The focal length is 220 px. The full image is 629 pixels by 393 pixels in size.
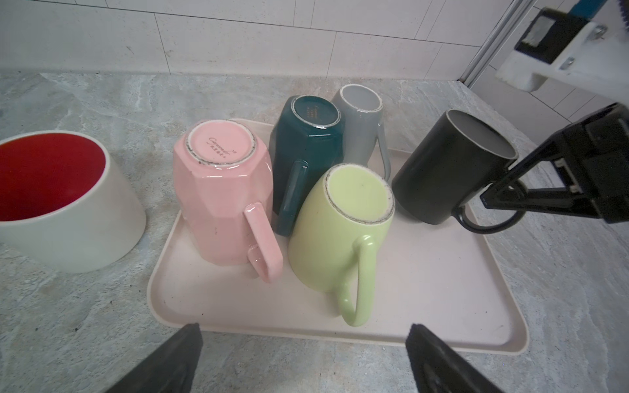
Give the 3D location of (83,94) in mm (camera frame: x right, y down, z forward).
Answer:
(-323, -159, 322)

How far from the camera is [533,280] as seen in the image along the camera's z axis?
0.288 m

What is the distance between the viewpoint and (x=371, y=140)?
25.8 cm

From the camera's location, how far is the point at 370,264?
6.30 inches

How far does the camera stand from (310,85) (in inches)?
18.15

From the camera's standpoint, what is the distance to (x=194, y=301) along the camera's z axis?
0.200m

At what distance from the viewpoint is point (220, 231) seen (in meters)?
0.173

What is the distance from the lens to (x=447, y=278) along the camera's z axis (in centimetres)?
26.2

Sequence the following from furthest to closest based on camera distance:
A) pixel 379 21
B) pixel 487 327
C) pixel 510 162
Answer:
pixel 379 21
pixel 487 327
pixel 510 162

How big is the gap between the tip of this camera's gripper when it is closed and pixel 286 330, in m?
0.120

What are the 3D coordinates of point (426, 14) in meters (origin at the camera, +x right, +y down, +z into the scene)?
(0.277, -0.412, 0.497)

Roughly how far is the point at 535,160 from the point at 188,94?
450 mm

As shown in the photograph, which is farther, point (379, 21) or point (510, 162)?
point (379, 21)

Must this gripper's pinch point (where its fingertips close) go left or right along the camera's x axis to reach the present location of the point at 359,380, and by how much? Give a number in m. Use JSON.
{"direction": "right", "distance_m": 0.050}

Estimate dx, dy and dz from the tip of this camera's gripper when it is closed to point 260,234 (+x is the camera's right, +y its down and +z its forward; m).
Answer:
(-0.032, -0.033, 0.074)

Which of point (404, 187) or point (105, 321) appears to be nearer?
point (105, 321)

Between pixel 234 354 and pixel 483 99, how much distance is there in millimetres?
862

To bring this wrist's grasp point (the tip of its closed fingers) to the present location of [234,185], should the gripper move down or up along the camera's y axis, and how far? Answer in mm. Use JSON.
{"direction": "up", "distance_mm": 66}

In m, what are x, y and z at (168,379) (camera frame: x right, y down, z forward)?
(-0.043, 0.051, 0.070)

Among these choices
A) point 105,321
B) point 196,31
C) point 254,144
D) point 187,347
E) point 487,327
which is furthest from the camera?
point 196,31

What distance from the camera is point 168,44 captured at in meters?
0.387

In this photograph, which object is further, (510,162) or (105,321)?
(510,162)

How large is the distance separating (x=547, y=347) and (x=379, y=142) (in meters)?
0.281

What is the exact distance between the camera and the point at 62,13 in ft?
1.054

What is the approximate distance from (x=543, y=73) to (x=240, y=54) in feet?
1.476

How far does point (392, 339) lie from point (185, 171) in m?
0.229

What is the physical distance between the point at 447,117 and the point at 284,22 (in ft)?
1.206
